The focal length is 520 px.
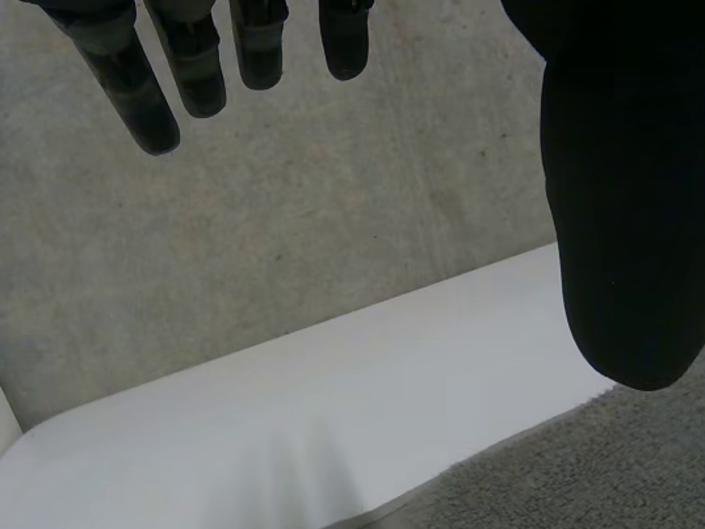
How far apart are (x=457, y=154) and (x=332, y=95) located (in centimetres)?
18.5

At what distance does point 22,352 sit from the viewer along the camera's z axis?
61.9 cm

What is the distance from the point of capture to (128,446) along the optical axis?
1.552 ft

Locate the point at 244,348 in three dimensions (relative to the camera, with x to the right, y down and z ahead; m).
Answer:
(-0.140, 0.110, 0.674)

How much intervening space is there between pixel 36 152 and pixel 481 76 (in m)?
0.558

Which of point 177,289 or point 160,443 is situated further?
point 177,289

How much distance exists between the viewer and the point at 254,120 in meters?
0.641

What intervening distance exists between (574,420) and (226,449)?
0.866ft

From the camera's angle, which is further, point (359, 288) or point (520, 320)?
point (359, 288)

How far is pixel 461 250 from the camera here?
0.722 meters

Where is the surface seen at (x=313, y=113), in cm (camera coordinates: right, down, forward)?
(-4.9, -19.0, 65.5)

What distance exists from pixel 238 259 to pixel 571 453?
472 mm

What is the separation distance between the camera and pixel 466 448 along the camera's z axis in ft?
1.052

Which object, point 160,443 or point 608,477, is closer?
point 608,477

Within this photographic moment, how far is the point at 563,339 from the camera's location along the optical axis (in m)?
0.427

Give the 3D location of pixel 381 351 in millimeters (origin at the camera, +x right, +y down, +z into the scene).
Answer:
(30, 89, 525)

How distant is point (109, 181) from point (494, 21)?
1.748 ft

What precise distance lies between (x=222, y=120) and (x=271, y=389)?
333mm

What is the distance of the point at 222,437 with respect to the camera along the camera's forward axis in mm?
434

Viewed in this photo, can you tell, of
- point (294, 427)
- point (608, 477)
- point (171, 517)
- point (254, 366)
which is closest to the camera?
point (608, 477)

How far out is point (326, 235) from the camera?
679 millimetres

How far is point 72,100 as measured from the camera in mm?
596

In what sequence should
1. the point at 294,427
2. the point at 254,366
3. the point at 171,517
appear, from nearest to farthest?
the point at 171,517 → the point at 294,427 → the point at 254,366
